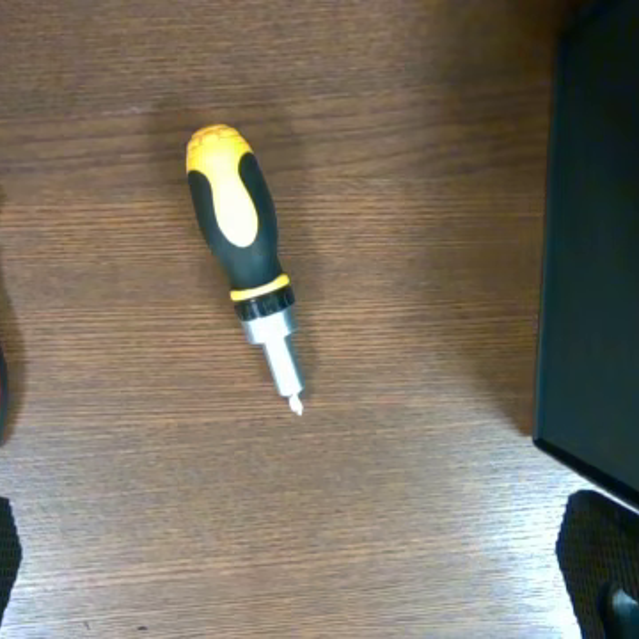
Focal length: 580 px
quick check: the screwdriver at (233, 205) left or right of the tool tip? left
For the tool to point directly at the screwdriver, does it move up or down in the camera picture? up
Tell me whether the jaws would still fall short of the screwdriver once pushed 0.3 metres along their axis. no
